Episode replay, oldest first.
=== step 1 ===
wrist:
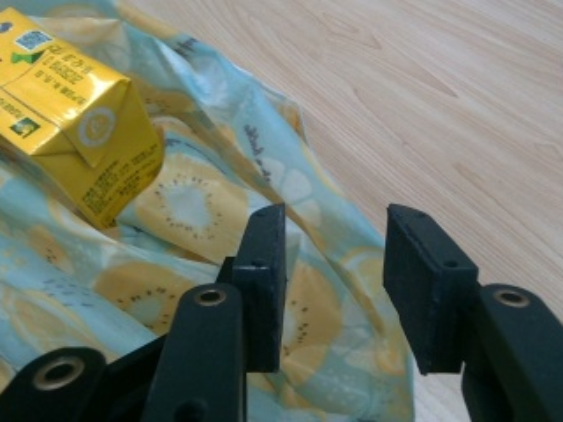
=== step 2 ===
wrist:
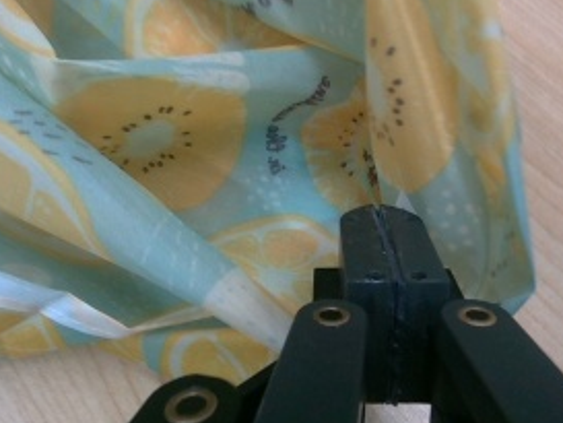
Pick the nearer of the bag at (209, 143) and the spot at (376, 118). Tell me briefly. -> The spot at (376, 118) is closer to the camera.
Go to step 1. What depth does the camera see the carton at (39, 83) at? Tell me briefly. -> The depth is 5.1 inches.
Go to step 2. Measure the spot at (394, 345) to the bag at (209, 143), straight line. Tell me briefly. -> About 3.2 inches, straight-line.
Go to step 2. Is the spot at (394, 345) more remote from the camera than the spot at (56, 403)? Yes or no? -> no
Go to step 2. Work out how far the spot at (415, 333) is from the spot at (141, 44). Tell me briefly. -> ~4.8 inches
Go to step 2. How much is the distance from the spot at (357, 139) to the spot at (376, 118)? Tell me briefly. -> Somewhere around 1.1 inches.
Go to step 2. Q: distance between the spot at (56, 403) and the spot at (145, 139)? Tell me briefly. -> It's about 3.0 inches.
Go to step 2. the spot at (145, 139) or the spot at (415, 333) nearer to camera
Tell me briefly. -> Pretty sure it's the spot at (415, 333).
